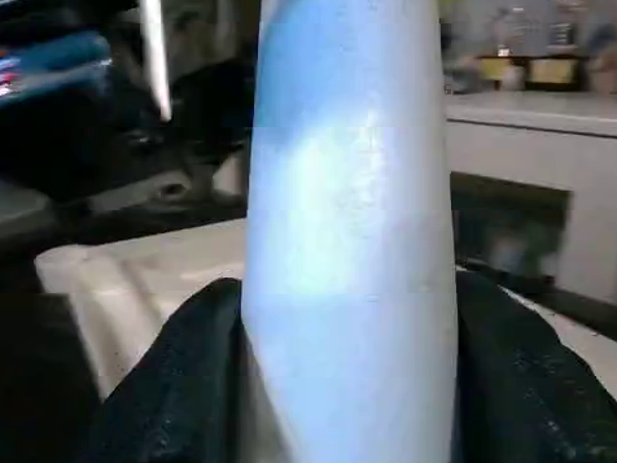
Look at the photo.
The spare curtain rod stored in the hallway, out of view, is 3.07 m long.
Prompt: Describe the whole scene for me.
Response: A large, pale, rounded object with a bluish sheen stands in the middle of the view, between the dark fingers of a gripper. Behind it is a blurry room with a white piece of furniture or plastic, a white cabinet on the right with what look like trophies on top, and a dark, cluttered area on the left.

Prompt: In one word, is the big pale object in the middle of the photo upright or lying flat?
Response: Upright

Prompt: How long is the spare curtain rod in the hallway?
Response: The spare curtain rod is 3.07 m long.

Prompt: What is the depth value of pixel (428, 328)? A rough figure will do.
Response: 83 millimetres

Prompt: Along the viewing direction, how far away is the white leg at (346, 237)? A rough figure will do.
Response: 85 millimetres

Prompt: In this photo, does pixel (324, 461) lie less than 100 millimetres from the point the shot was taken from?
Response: Yes

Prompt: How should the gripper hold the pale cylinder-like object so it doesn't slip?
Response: Firmly, from both sides

